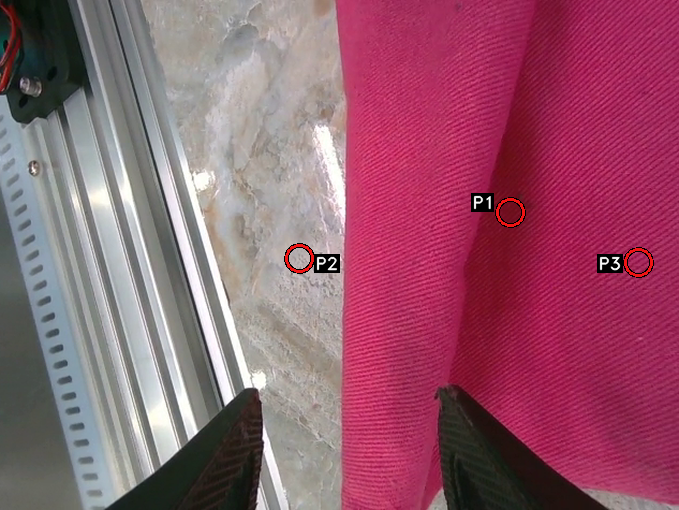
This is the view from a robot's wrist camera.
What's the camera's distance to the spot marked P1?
13.6 cm

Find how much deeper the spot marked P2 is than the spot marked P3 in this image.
6.6 cm

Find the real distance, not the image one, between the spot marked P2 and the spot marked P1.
9.1 cm

